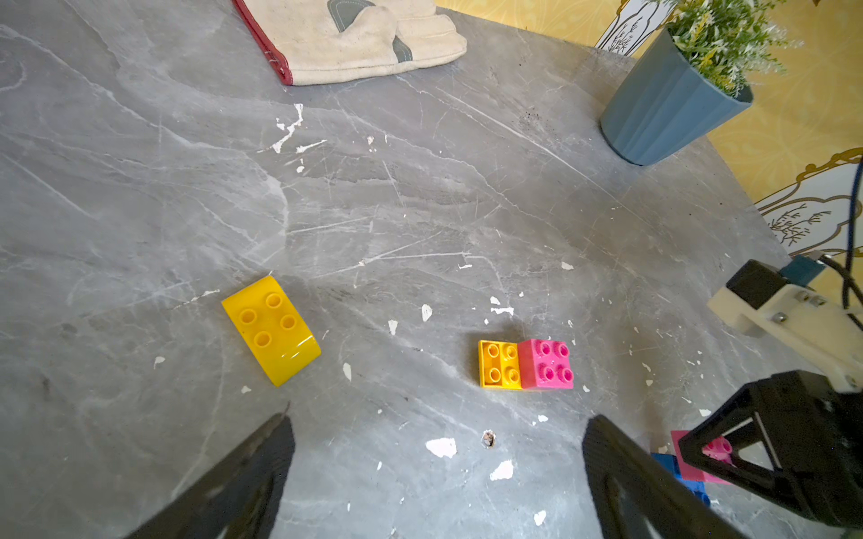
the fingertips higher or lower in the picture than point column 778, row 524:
higher
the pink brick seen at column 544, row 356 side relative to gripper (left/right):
right
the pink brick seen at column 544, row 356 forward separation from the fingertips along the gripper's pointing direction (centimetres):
10.1
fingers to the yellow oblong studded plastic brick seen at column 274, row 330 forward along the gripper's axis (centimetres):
8.5
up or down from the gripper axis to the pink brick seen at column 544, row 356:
down
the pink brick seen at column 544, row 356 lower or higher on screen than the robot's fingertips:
higher
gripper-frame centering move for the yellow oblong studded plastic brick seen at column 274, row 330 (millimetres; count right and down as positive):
[-98, 32]
